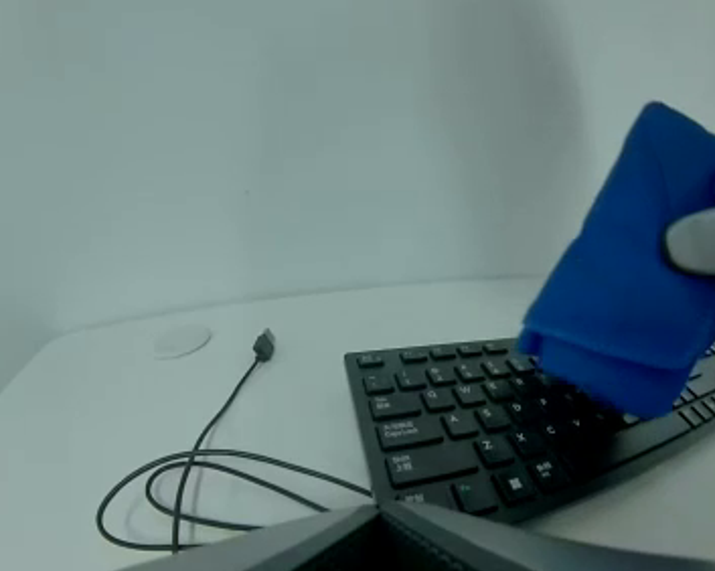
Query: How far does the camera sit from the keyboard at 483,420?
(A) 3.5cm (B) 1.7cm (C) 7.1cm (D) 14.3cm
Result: (D) 14.3cm
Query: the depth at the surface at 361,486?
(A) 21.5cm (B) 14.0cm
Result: (B) 14.0cm
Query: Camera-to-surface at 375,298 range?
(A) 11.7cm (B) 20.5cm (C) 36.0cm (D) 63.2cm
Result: (C) 36.0cm
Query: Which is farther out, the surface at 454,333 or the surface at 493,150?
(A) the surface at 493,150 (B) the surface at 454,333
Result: (A) the surface at 493,150
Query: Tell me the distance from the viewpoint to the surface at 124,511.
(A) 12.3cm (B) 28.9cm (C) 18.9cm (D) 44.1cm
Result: (A) 12.3cm
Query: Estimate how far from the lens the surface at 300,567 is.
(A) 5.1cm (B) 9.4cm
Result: (A) 5.1cm
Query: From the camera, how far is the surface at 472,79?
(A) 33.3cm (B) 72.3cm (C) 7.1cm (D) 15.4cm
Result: (A) 33.3cm
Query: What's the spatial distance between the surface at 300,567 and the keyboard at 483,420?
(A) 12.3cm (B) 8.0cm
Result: (A) 12.3cm
